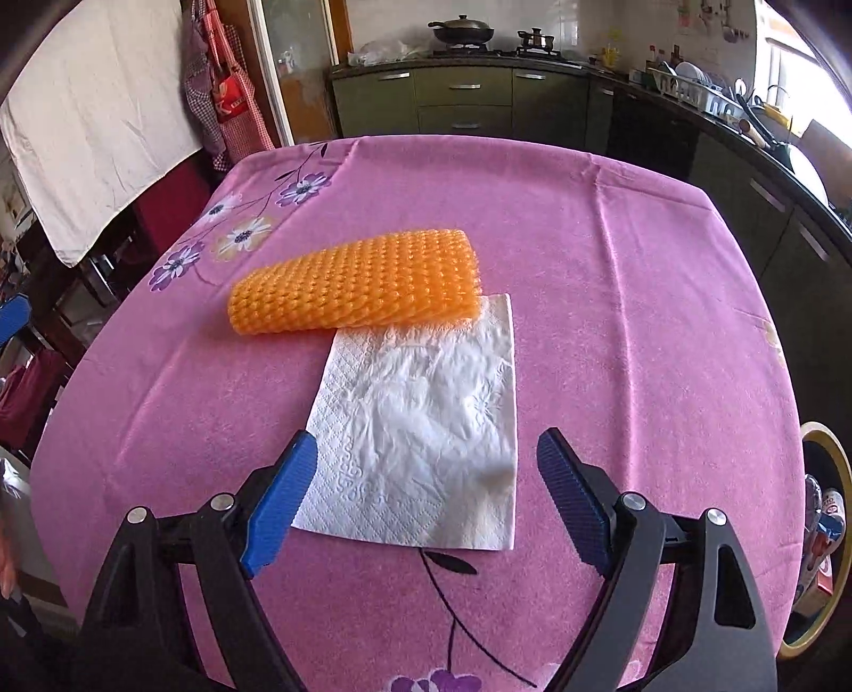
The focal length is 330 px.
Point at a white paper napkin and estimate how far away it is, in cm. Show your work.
Position in the image: (426, 426)
Edge pixels: (309, 414), (517, 423)
Span in pixels = sqrt((517 - 309)^2 + (423 - 414)^2) = 208 px
Real span ≈ 9.2 cm
Distance from the camera = focal length * real span / span in pixels = 330 * 9.2 / 208 = 14.6 cm
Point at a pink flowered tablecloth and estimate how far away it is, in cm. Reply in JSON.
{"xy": [613, 255], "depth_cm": 19.8}
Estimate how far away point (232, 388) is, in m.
0.16
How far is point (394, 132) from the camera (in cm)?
140.6
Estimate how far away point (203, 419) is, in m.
0.15
